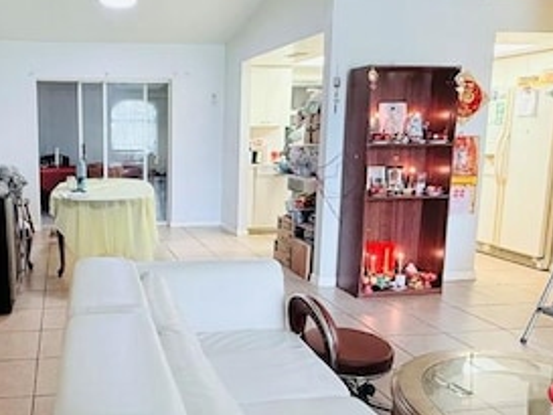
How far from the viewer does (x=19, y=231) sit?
4.01 metres

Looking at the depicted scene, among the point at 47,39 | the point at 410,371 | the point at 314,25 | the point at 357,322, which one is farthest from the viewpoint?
the point at 47,39

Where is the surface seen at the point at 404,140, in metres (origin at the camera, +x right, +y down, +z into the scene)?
(0.91, -0.53, 4.48)

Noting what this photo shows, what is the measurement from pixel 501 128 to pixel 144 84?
3944mm

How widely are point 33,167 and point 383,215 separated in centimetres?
412

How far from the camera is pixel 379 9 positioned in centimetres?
440

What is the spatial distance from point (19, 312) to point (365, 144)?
115 inches

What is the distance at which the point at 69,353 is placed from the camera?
3.97ft

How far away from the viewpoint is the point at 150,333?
140 centimetres

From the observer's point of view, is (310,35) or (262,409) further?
(310,35)

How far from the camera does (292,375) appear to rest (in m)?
2.02

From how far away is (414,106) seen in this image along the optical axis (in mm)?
4632

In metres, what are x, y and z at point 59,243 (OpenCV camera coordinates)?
(-2.05, 0.35, 4.54)

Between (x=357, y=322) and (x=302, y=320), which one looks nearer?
(x=302, y=320)

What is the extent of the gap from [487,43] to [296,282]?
248cm

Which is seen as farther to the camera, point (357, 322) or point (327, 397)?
point (357, 322)

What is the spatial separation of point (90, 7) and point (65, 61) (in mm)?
1049

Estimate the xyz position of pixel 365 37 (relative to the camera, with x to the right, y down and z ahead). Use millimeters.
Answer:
(617, -1338, 4391)

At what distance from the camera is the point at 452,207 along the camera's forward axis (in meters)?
4.96

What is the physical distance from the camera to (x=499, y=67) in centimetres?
626

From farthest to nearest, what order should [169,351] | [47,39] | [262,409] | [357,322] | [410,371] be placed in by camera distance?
[47,39] → [357,322] → [410,371] → [262,409] → [169,351]

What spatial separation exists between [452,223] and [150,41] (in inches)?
153

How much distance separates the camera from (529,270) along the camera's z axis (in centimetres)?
565
